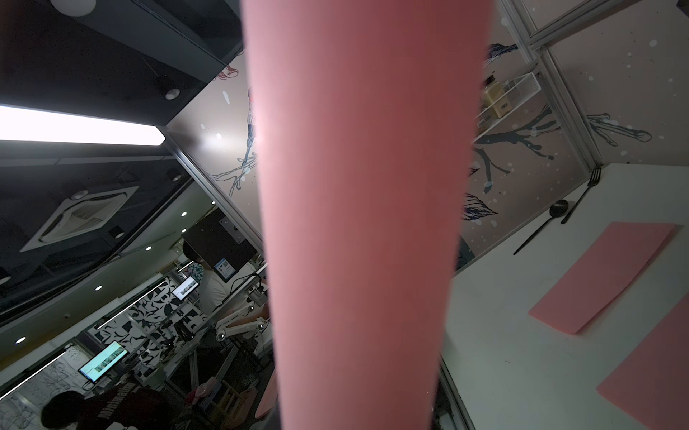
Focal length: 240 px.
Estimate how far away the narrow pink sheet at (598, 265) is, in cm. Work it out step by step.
Physical span: about 10.5 cm
Edges: (584, 253), (623, 289)
Span in pixels = sqrt((623 - 584)^2 + (289 - 253)^2) = 53 px
Depth = focal length * physical span / span in pixels = 240 * 10.5 / 53 = 47.5 cm
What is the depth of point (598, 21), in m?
0.56
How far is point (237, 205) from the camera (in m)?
0.83
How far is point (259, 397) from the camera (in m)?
0.07
